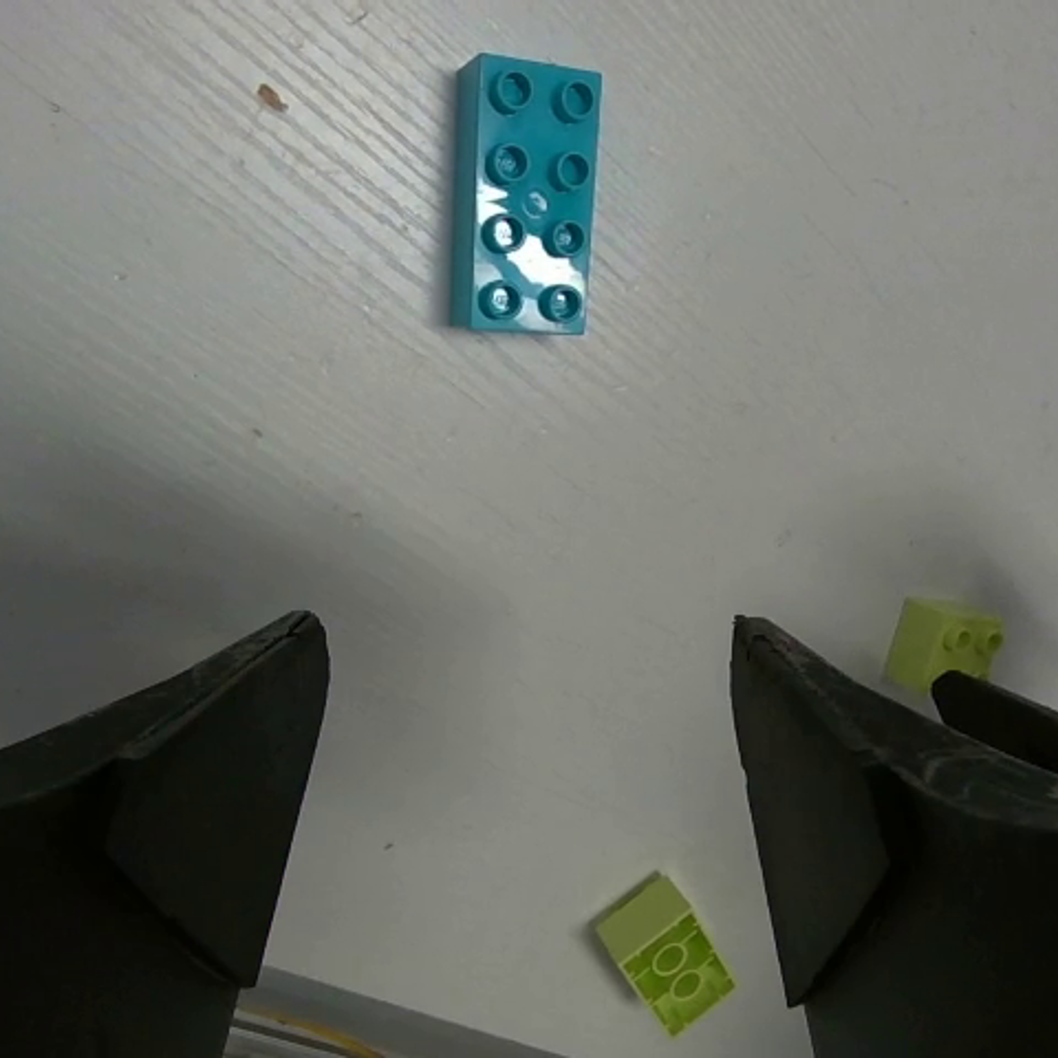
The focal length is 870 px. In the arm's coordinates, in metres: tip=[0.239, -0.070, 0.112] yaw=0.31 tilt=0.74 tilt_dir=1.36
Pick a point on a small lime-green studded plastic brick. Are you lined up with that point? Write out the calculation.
Small lime-green studded plastic brick: at (653, 937)
Where the gripper would land if it went straight down: (385, 511)
Gap right in the picture ≈ 0.080 m
Gap up in the picture ≈ -0.153 m
Picture right, in the arm's axes = (cos(yaw), sin(yaw)) = (cos(0.31), sin(0.31)) = (0.952, 0.305)
Picture up, in the arm's axes = (-sin(yaw), cos(yaw)) = (-0.305, 0.952)
Move = gap right × picture right + gap up × picture up = 0.080 × (0.952, 0.305) + (-0.153) × (-0.305, 0.952) = (0.123, -0.121) m
Goal = tip + move = (0.239, -0.070) + (0.123, -0.121) = (0.362, -0.191) m
Length of the move = √(0.123² + (-0.121)²) = 0.173 m
Lined up (within 0.02 m)? 0.173 ≥ 0.02, so no
